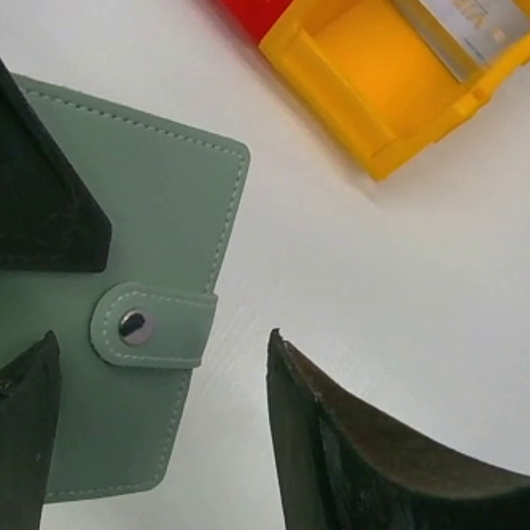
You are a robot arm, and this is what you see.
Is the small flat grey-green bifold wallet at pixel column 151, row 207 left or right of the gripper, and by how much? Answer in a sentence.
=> The left-right offset of the small flat grey-green bifold wallet at pixel column 151, row 207 with respect to the end effector is 0.1 inches to the left.
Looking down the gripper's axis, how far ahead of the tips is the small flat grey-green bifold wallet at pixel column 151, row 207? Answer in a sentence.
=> Looking down the gripper's axis, the fingertips are behind the small flat grey-green bifold wallet at pixel column 151, row 207 by 1.4 inches.
